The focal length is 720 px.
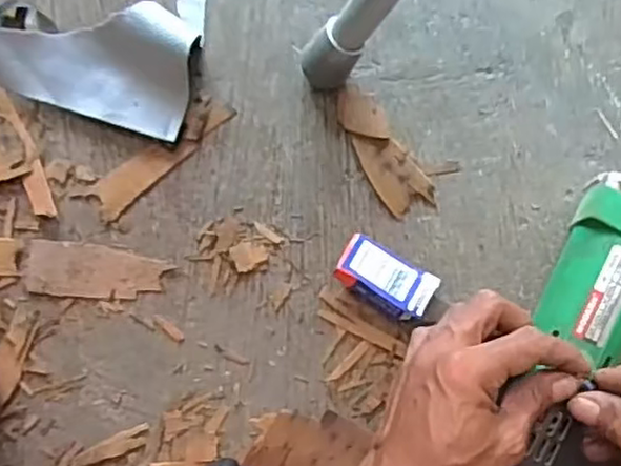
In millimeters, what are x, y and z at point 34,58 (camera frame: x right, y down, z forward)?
(-168, -106, 473)

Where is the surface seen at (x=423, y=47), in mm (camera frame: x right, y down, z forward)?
(78, -124, 486)

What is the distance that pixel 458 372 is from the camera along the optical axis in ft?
1.20

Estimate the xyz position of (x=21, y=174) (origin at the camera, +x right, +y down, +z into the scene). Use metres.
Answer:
(-0.183, -0.036, 0.488)

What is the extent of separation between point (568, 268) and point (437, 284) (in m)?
0.09

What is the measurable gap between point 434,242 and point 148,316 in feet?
0.65

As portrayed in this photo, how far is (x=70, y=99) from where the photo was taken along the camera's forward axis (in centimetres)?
48.0

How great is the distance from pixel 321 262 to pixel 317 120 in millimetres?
95

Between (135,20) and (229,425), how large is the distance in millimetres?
264

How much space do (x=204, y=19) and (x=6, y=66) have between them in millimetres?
126

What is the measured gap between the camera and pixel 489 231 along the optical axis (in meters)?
0.48

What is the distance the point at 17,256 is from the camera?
489 millimetres

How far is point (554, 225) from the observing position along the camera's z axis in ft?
1.57

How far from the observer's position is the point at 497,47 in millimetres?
485

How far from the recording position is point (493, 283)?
0.48m

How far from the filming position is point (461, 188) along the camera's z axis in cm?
48.4

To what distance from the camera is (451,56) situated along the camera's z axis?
485 millimetres

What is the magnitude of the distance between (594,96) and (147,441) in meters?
0.38
